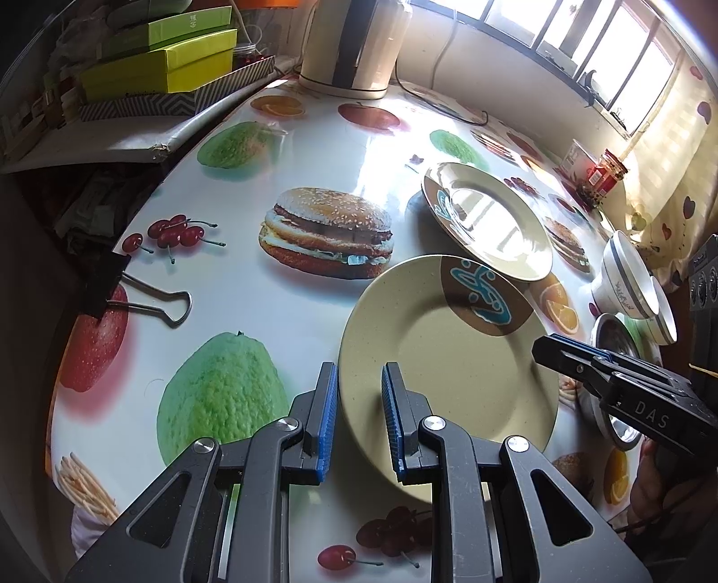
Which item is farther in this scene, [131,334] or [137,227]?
[137,227]

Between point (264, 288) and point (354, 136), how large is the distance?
8.24 inches

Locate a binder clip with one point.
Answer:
(134, 295)

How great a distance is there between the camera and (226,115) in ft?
0.973

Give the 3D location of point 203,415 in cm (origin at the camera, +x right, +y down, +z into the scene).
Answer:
(-7.9, 5.9, 11.7)

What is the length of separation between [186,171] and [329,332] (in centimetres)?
19.4

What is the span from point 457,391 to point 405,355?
3.8cm

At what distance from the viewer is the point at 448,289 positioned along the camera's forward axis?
16.4 cm

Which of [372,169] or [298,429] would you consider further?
[372,169]

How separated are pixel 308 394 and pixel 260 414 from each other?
0.159 feet

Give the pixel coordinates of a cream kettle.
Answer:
[354,45]

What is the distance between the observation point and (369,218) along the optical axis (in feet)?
0.672

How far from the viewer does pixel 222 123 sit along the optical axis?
0.776 feet

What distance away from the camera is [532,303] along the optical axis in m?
0.205

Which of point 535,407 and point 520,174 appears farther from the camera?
point 520,174

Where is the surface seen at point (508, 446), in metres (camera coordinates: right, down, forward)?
(0.044, 0.042, 0.063)

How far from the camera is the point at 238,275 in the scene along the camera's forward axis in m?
0.159

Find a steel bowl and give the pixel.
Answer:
(615,340)

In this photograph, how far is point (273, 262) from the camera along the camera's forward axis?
169 millimetres

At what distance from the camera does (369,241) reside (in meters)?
0.194
